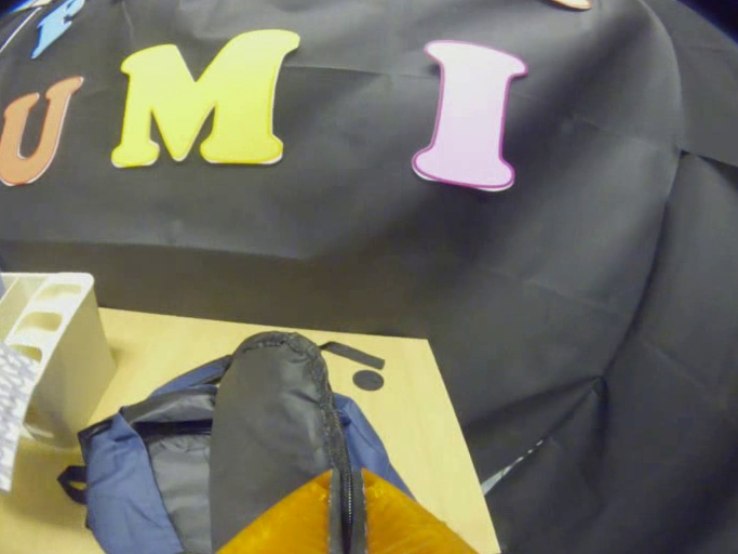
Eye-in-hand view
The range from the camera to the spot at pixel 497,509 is 73 cm.
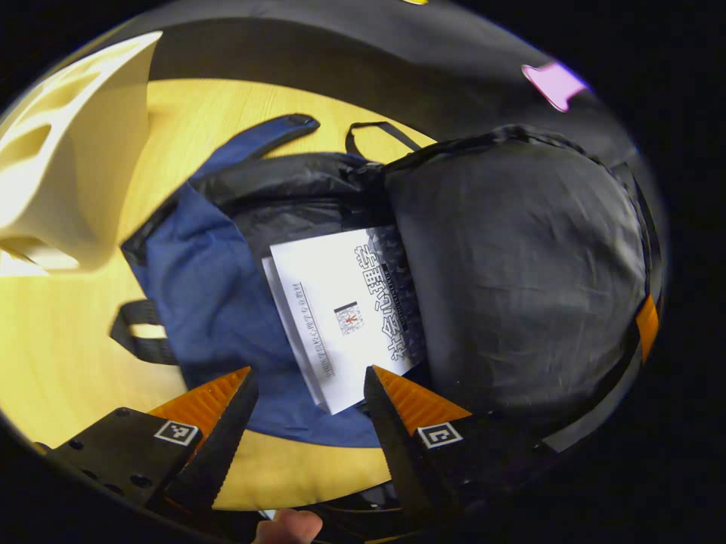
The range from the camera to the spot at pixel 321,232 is 22 cm.
